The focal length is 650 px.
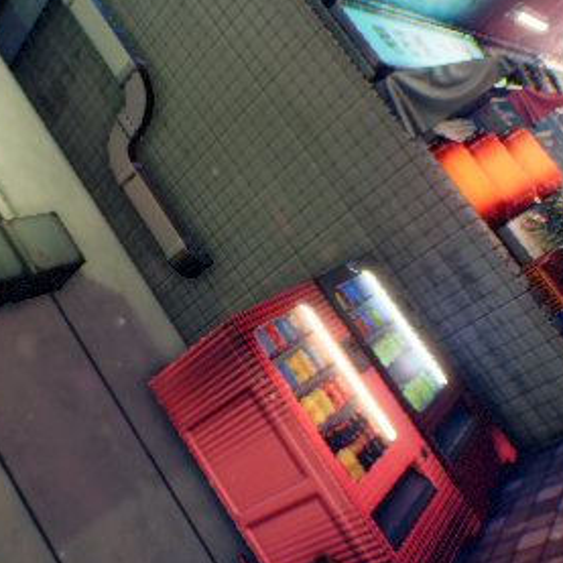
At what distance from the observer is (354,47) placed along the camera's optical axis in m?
5.71

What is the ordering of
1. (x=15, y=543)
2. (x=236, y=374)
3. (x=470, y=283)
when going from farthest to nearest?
(x=470, y=283), (x=236, y=374), (x=15, y=543)

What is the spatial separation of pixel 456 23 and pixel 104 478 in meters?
7.71

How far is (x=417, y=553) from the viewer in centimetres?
398

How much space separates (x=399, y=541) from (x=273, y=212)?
133 inches

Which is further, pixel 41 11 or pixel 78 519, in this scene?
pixel 41 11

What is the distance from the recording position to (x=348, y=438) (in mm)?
4287

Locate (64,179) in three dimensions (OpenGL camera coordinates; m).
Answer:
(-1.75, 0.80, -5.00)

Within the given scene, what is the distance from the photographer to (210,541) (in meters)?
4.12

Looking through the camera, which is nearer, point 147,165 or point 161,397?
point 161,397

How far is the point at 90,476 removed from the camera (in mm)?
3747

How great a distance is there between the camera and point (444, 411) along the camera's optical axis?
204 inches

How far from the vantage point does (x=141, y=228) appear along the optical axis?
23.7 ft

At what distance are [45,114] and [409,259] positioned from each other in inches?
185

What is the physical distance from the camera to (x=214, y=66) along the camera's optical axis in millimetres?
6332

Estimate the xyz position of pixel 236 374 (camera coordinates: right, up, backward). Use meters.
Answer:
(-0.30, -0.58, -4.02)

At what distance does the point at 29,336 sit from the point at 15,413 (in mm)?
555

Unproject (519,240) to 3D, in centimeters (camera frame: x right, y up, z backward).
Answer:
(287, 49, -852)

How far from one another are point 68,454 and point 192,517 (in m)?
0.93

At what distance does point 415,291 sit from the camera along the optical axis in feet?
19.2

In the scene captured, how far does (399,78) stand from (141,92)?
257 cm

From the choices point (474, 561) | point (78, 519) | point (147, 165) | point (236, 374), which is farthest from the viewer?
point (147, 165)

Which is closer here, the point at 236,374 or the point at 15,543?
the point at 15,543
